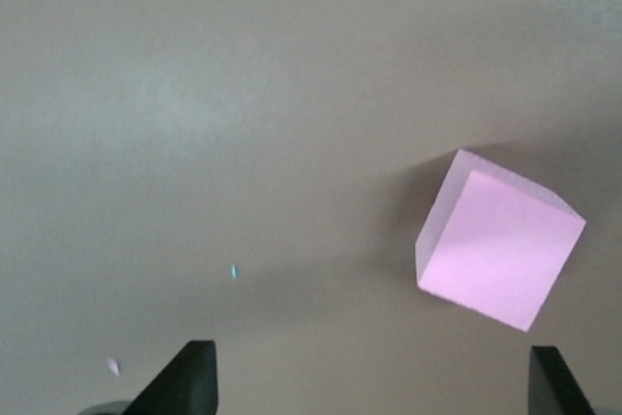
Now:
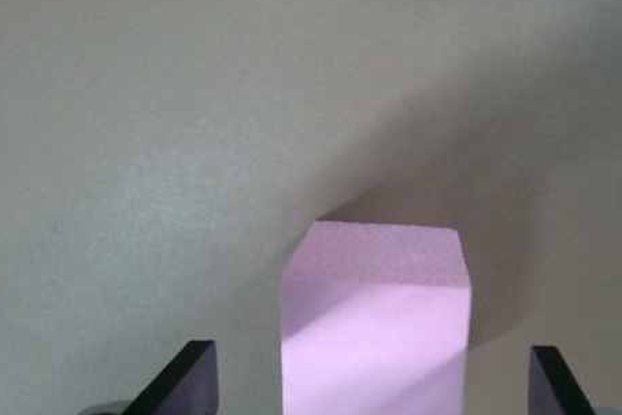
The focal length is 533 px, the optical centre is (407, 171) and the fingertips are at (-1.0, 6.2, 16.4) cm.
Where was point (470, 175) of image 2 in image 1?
[572, 163]
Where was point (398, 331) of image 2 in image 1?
[527, 234]
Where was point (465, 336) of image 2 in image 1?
[568, 253]
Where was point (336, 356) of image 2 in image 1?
[480, 236]
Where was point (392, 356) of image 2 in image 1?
[516, 249]
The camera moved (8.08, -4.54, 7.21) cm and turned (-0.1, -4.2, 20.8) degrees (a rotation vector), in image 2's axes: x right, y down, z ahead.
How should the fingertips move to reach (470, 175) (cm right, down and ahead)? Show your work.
Match in image 1: (572, 163)
Lens distortion: small
Corrected for the turn = (572, 163) rotated by (0.1, 4.2, -20.8) degrees = (601, 95)
Disparity in x = 601 - 470 = 131 px
Pixels from centre = 601 - 407 = 194 px
Depth = (focal length * move right - pixels from centre * move ahead) / disparity = (533 * 8.08 - 194 * 7.21) / 131 = (4306.64 - 1398.74) / 131 = 2907.9 / 131 = 22.2 cm
Right of the camera = (x - centre x) * depth / focal length = (470 - 407) * 22.2 / 533 = 2.6 cm
Down from the camera = (y - centre y) * depth / focal length = (175 - 171) * 22.2 / 533 = 0.2 cm
From the fingertips = (right, down, depth) - fingertips = (2.6, 0.2, 22.2) - (-1.0, 6.2, 16.4) = (3.6, -6.0, 5.8) cm
Between the fingers? no
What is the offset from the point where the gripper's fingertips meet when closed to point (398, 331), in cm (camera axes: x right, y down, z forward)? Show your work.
Match in image 1: (527, 234)
Lens distortion: small
Corrected for the turn = (527, 234) rotated by (0.1, 4.2, -20.8) degrees = (583, 180)
Disparity in x = 583 - 398 = 185 px
Pixels from centre = 583 - 407 = 176 px
Depth = (focal length * move right - pixels from centre * move ahead) / disparity = (533 * 8.08 - 176 * 7.21) / 185 = (4306.64 - 1268.96) / 185 = 3037.68 / 185 = 16.4 cm
Right of the camera = (x - centre x) * depth / focal length = (398 - 407) * 16.4 / 533 = -0.3 cm
Down from the camera = (y - centre y) * depth / focal length = (331 - 171) * 16.4 / 533 = 4.9 cm
From the fingertips = (right, down, depth) - fingertips = (-0.3, 4.9, 16.4) - (-1.0, 6.2, 16.4) = (0.7, -1.3, 0.0) cm
Between the fingers? maybe
